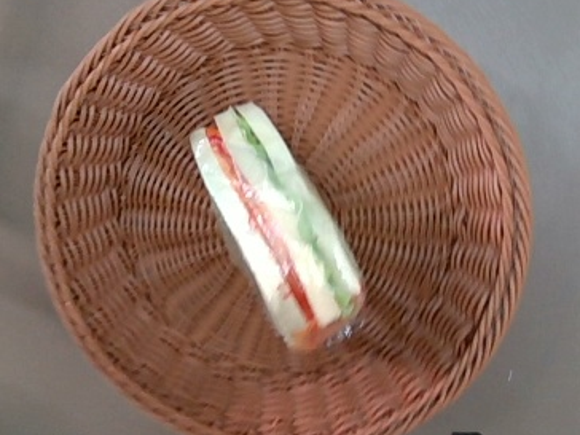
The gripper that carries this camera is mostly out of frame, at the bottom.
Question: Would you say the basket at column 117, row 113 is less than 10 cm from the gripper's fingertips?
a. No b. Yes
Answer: a

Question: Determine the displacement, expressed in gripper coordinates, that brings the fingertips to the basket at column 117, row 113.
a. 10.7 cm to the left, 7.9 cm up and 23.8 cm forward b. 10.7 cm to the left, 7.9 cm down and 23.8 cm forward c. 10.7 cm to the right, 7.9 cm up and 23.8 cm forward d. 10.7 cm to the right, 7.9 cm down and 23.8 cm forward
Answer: a

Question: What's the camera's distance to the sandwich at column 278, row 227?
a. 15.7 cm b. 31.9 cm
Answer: b

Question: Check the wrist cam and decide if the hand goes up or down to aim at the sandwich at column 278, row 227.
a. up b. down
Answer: a

